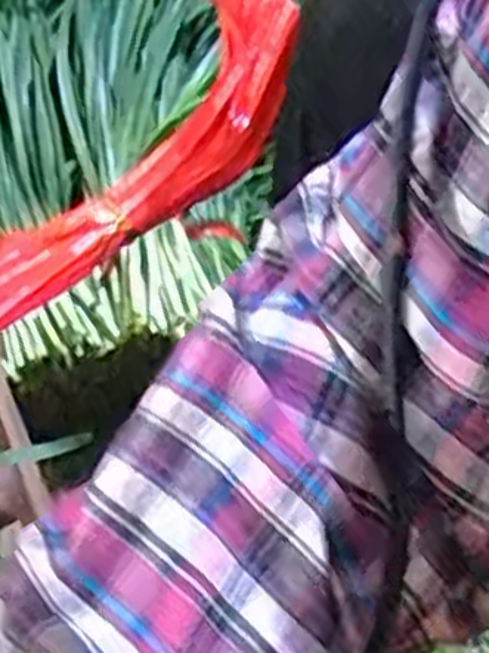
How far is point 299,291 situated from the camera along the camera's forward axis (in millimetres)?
268

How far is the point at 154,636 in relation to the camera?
231 millimetres

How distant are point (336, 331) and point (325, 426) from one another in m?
0.024

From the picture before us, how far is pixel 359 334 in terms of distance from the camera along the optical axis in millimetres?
263

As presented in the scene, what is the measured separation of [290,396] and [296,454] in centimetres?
1.6

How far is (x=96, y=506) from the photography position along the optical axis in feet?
0.840

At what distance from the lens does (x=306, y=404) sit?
256 millimetres

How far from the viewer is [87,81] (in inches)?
32.00

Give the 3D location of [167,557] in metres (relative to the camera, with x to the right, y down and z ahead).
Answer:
(-0.017, 0.052, 0.239)

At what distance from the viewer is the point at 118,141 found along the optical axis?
2.600ft

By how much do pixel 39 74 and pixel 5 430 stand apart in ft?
0.903

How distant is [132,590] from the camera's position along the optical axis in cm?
24.0

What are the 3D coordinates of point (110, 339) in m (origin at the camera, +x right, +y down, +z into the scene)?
(-0.090, 0.010, 0.737)

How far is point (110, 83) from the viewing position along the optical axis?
2.676 feet

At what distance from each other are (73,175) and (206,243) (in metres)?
0.105

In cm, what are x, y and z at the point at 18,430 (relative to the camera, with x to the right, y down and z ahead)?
(-14.3, 6.7, 69.0)

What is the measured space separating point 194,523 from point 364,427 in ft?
0.157
